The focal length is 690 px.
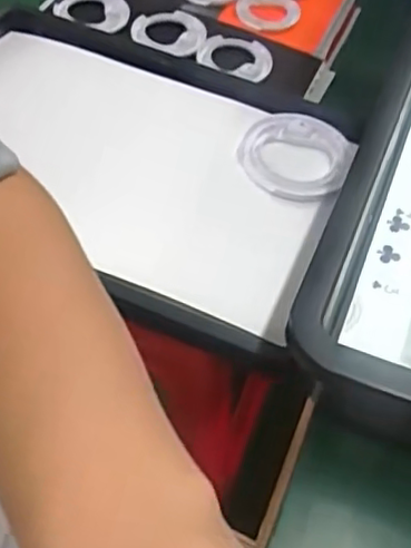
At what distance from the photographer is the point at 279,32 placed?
1443mm

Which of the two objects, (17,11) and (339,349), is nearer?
(339,349)

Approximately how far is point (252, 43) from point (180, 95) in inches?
17.25

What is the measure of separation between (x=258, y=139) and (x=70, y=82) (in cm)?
28.2

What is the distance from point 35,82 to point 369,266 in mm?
666

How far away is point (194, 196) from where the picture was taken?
0.859 meters

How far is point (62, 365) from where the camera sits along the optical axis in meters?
0.273

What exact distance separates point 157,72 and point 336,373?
26.83 inches

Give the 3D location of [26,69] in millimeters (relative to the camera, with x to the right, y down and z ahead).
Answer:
(-240, -277, 945)

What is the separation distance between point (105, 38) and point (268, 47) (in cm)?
44.0

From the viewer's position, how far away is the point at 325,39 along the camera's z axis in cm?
150.9

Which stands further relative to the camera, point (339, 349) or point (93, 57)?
point (93, 57)

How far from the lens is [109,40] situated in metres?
0.943

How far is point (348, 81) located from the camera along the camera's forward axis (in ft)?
4.996

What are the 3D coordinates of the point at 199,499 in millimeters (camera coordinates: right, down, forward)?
(-1, 69, 220)

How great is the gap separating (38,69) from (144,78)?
0.494 feet

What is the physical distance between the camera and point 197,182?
2.812ft

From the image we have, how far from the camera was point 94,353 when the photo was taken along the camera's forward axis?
0.915 ft

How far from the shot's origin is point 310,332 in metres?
0.318

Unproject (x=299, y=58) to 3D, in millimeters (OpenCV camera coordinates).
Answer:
(175, -405, 1258)
